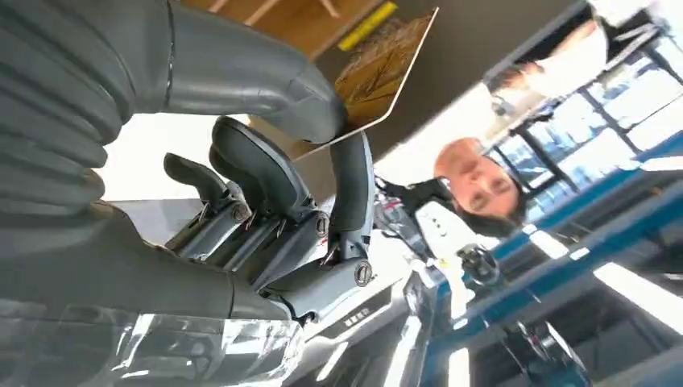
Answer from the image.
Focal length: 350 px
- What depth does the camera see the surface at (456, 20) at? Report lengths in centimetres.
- About 33.6 cm
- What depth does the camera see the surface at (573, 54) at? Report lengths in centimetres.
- About 186.6 cm
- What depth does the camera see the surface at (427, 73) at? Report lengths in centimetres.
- About 33.8 cm
